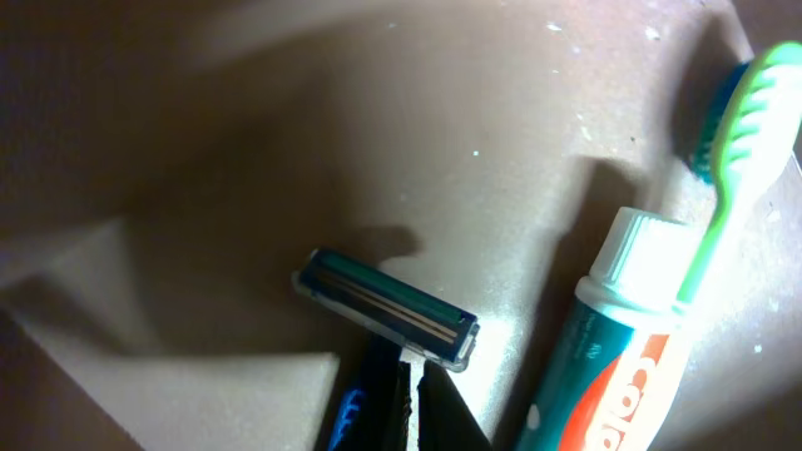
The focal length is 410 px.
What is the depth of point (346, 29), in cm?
8.8
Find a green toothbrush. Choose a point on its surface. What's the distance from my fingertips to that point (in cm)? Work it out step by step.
Where the fingertips would meet: at (399, 370), depth ≈ 9.5 cm
Green toothbrush: at (742, 155), depth ≈ 8.7 cm
Ahead = object depth − fingertip depth = 8.7 − 9.5 = -0.8 cm
Right of the fingertips ≈ 7.4 cm
Down from the fingertips ≈ -4.9 cm
Total distance = √(ahead² + right² + down²) = √((-0.8)² + 7.4² + (-4.9)²) = 8.9 cm
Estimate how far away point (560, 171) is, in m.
0.098
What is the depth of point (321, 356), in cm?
10.6
